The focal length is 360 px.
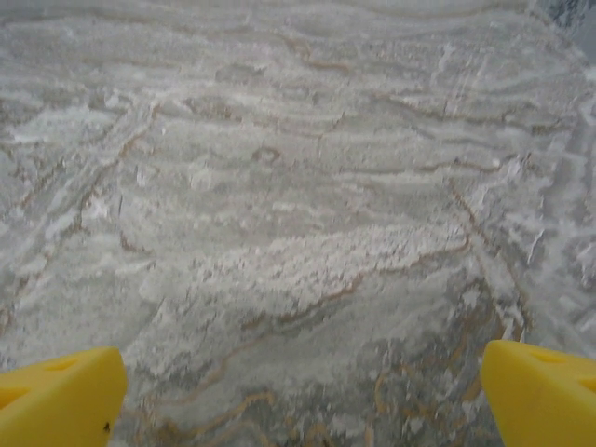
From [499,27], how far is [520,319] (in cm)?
24.3

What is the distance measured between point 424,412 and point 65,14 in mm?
351

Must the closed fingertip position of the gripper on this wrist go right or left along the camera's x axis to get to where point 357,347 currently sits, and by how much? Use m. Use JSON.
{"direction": "right", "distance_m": 0.021}

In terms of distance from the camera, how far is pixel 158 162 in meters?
0.19

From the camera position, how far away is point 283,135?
0.667 feet

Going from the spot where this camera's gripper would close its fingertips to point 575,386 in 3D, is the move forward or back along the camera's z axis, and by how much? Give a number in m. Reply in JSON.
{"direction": "back", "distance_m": 0.027}

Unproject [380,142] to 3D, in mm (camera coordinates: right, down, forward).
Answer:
(45, -46, 203)

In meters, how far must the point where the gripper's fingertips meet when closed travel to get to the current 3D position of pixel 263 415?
0.04

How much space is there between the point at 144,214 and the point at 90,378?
0.334 ft

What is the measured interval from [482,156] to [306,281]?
123 mm

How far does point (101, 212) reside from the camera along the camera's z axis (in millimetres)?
171

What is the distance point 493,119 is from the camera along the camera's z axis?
0.22 meters

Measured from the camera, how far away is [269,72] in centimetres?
23.8

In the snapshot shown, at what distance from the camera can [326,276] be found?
0.15 metres

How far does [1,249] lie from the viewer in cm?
15.8

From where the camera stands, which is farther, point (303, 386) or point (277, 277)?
point (277, 277)

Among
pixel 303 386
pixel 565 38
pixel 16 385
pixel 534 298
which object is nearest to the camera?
pixel 16 385

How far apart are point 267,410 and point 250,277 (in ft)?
0.17

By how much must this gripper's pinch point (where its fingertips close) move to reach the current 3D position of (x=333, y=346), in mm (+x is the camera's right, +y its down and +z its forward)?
(12, 11, 44)

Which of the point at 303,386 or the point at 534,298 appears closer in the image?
the point at 303,386

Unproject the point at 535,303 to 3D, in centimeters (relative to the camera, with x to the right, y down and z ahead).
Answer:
(9.8, 3.3, 14.9)

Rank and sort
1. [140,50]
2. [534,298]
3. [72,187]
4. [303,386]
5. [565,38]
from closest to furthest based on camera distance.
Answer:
[303,386]
[534,298]
[72,187]
[140,50]
[565,38]

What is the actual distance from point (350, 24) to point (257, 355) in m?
0.25

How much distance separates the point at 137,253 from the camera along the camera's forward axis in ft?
0.52

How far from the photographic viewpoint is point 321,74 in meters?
0.24

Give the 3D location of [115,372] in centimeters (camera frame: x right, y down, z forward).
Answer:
(-4.6, 3.7, 9.0)
